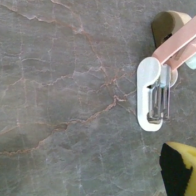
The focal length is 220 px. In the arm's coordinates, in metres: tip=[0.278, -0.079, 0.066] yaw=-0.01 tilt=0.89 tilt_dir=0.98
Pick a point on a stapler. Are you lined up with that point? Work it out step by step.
Stapler: at (152, 98)
Spot straight below the gripper: (20, 147)
Offset right in the picture ≈ 0.120 m
Offset up in the picture ≈ 0.038 m
Picture right, in the arm's axes = (cos(yaw), sin(yaw)) = (cos(-0.01), sin(-0.01)) = (1.000, -0.010)
Picture up, in the arm's axes = (-sin(yaw), cos(yaw)) = (0.010, 1.000)
Move = offset right · picture right + offset up · picture up = 0.120 · (1.000, -0.010) + 0.038 · (0.010, 1.000) = (0.120, 0.037) m
Target = tip + move = (0.278, -0.079) + (0.120, 0.037) = (0.398, -0.042) m
Distance to move = √(0.120² + 0.037²) = 0.126 m
Lined up (within 0.02 m)? 0.126 ≥ 0.02, so no
